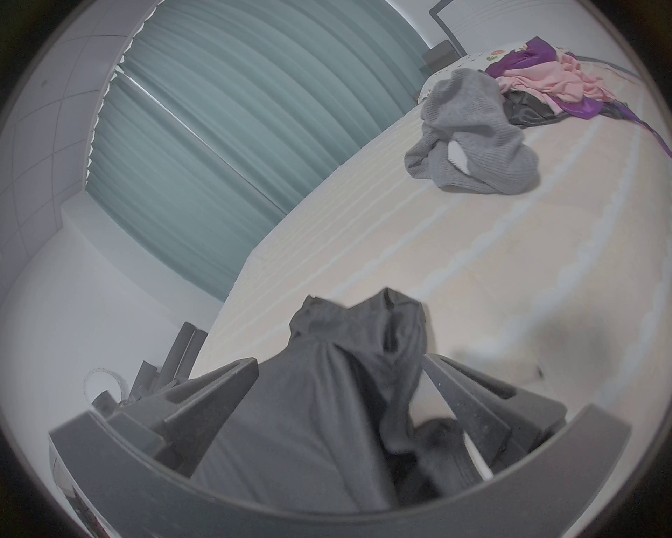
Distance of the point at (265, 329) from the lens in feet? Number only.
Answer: 1.1
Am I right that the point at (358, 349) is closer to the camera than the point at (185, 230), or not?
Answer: yes
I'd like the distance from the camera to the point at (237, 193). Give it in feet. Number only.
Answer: 4.5
